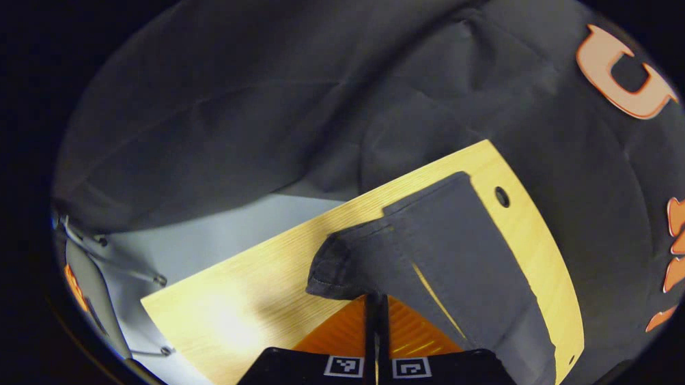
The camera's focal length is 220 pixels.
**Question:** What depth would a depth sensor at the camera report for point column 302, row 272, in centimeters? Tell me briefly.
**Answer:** Roughly 21.2 cm.

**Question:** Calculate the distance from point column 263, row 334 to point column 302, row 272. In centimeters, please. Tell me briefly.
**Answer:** 9.0 cm or so.

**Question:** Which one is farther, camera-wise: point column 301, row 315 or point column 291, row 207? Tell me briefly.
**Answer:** point column 291, row 207

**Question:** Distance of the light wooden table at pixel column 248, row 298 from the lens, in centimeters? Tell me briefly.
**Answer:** Its depth is about 18.3 cm.

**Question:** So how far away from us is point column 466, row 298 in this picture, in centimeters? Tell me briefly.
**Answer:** That's 22.9 cm.

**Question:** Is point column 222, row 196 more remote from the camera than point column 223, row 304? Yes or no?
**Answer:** Yes

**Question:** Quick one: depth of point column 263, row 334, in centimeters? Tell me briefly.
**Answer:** The depth is 16.7 cm.

